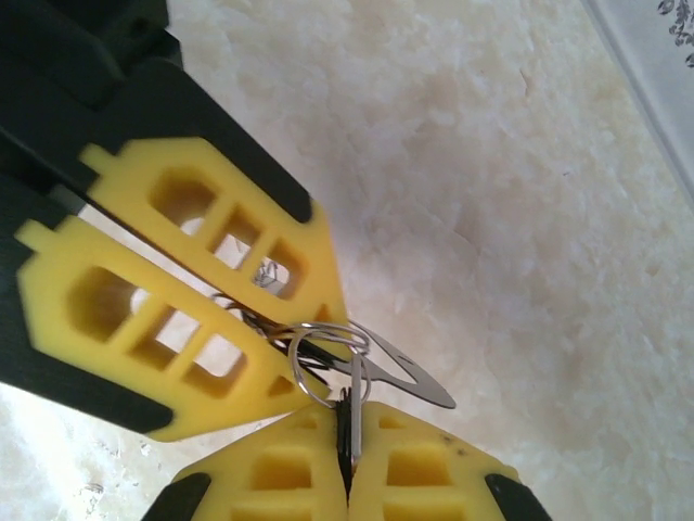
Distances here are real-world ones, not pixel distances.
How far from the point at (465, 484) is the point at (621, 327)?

About 0.429 m.

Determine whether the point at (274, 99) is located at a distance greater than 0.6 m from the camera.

No.

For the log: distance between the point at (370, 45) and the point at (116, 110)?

About 0.365 m.

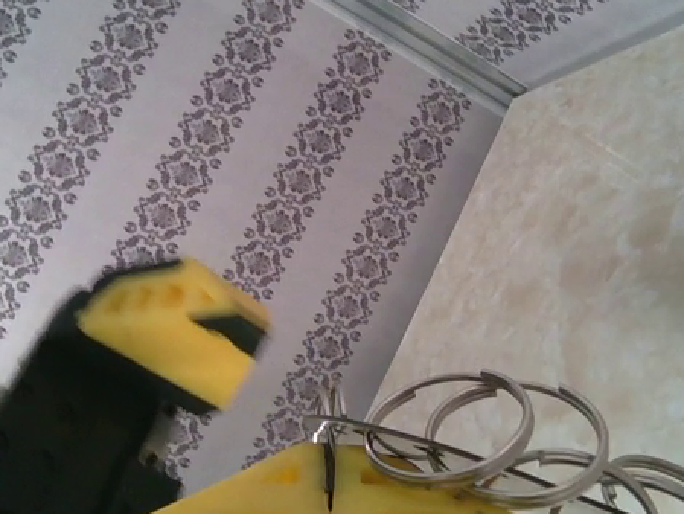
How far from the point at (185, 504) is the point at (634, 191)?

About 0.486 m.

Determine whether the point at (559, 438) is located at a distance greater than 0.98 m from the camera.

No.

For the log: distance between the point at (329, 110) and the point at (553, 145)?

About 0.298 m.

